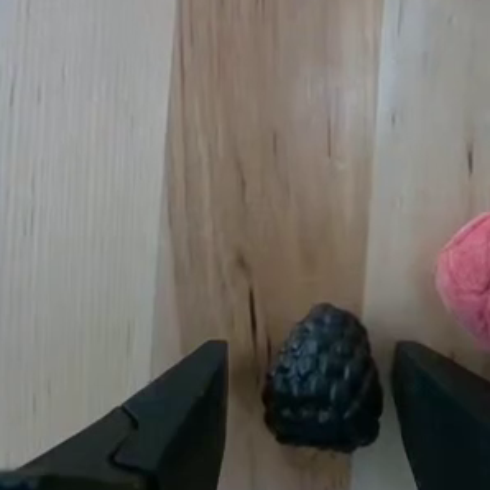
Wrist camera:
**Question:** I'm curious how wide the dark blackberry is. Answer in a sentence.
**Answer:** The physical width of the dark blackberry comes out to 0.8 inches.

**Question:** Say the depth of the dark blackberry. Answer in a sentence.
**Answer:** The scene depth at the dark blackberry is 3.8 inches.

